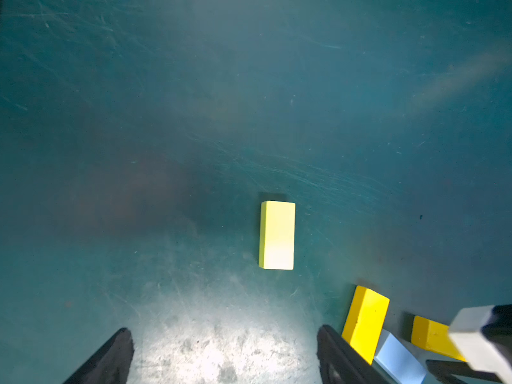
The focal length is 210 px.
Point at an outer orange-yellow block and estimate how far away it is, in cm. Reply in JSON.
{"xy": [369, 304], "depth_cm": 21.6}
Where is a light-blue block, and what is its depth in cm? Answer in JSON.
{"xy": [395, 359], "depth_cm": 22.2}
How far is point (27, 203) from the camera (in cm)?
17.7
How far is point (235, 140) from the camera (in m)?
0.21
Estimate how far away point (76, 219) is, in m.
0.18
